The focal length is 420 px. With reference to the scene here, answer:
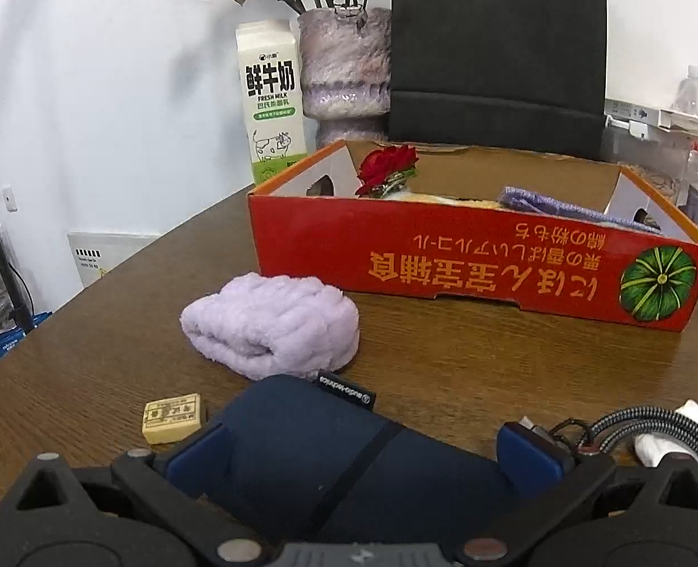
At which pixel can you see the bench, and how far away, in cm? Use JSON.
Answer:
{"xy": [479, 355], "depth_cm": 23.0}

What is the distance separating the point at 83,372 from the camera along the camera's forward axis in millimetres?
235

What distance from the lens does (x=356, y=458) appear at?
138 millimetres

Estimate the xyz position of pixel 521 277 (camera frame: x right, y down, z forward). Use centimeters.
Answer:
(11.0, -0.5, 25.3)

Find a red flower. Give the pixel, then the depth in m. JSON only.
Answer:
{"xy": [387, 163], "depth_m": 0.320}

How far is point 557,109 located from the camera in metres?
0.401

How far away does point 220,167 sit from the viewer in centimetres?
74.1

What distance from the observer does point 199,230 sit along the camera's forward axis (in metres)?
0.446

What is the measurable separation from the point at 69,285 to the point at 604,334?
139.6 cm

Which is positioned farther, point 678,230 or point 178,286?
point 178,286

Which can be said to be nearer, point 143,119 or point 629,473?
point 629,473

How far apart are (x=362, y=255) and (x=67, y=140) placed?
0.991 meters

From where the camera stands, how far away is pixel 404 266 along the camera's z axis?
10.82 inches

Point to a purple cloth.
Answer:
(557, 208)

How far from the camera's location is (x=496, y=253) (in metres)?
0.250

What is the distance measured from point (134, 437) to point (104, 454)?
0.019 meters

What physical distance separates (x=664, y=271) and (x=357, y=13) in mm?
418

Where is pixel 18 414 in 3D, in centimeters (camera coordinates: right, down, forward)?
(-21.6, 7.8, 19.9)

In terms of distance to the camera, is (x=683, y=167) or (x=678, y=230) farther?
(x=683, y=167)

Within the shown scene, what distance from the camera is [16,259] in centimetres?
122.3
